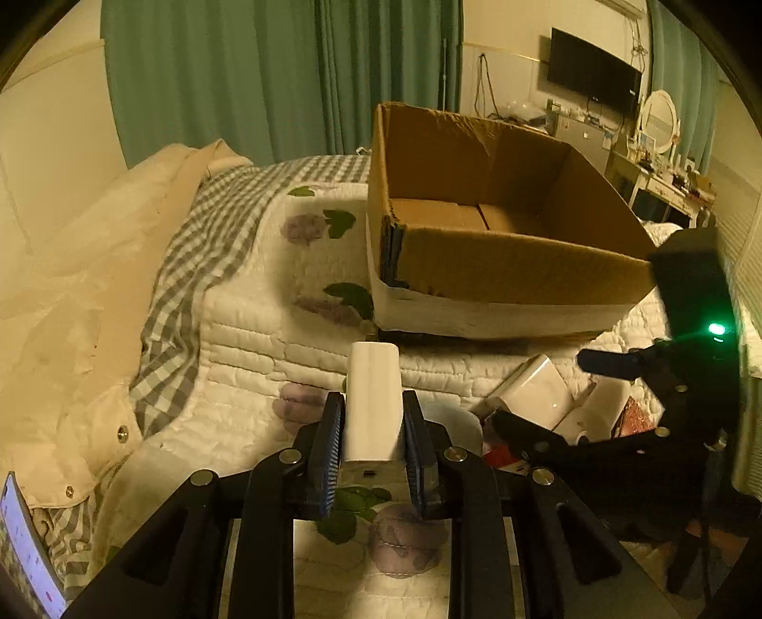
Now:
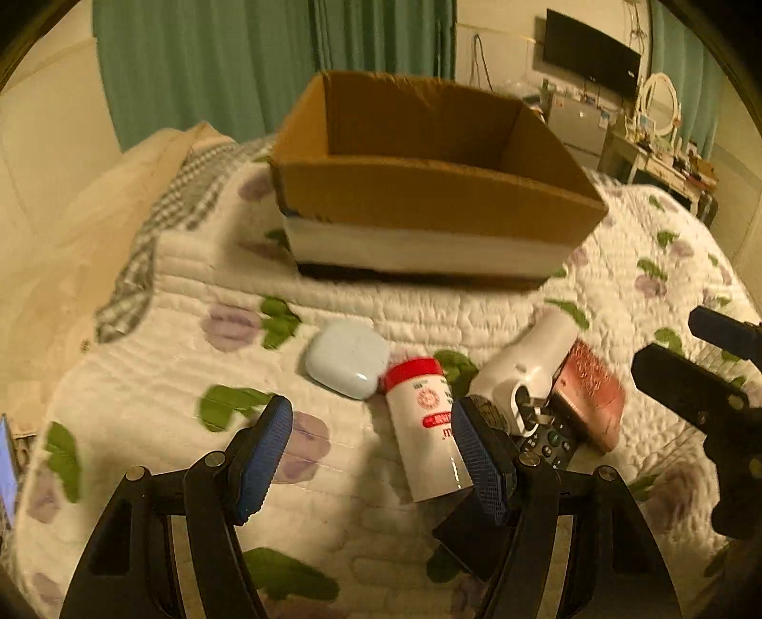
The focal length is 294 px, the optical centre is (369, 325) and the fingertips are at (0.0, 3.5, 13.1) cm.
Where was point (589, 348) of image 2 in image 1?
[636, 402]
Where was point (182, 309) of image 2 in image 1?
[242, 385]
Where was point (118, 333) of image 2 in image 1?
[162, 414]
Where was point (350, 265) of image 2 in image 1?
[440, 333]
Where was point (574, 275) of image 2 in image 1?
[618, 328]
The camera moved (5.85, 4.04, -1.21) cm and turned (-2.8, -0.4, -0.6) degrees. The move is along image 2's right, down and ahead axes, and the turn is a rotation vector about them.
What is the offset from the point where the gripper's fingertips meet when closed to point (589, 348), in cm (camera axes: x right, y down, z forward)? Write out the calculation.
Same point in image 1: (636, 402)
Lens distortion: too large to triangulate
Depth ≈ 17.8 cm
Right of the camera ≈ 16.8 cm
Down from the camera ≈ 1.7 cm
Offset = (right, down, depth) − fingertips = (16.8, 1.7, 17.8) − (0.0, 3.5, 13.1) = (16.8, -1.8, 4.7) cm
Is that point where the fingertips would close? no
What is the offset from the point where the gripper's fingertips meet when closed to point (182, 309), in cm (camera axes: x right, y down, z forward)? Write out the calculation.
Same point in image 1: (242, 385)
Lens distortion: too large to triangulate
Depth ≈ 18.7 cm
Right of the camera ≈ -14.0 cm
Down from the camera ≈ -1.2 cm
Offset = (right, down, depth) − fingertips = (-14.0, -1.2, 18.7) − (0.0, 3.5, 13.1) = (-14.0, -4.7, 5.6) cm
Is that point where the fingertips would close? no
